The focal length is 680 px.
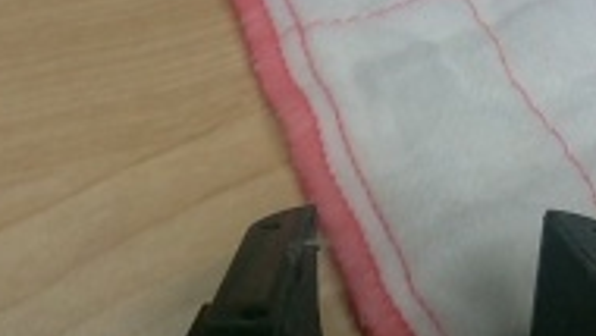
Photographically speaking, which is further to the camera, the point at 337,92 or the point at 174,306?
the point at 337,92

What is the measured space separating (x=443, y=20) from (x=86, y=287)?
0.298 ft

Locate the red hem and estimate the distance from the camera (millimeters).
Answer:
(362, 277), 114 millimeters

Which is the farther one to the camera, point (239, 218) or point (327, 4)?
point (327, 4)

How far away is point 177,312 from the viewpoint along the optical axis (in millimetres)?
112

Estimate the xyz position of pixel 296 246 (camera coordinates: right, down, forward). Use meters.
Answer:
(0.000, 0.010, 0.087)

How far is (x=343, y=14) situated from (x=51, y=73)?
0.061 m

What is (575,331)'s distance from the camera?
3.07 inches

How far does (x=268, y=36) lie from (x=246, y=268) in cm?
7.6

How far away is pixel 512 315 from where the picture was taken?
109mm

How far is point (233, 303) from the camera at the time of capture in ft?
0.246

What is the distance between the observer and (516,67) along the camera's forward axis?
0.461ft

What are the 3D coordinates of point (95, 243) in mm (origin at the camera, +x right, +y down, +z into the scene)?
(-34, 13, 120)

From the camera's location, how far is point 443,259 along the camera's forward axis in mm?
115

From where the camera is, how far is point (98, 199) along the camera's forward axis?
125mm

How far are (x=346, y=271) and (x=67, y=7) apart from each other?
0.085 m

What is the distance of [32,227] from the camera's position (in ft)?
0.400
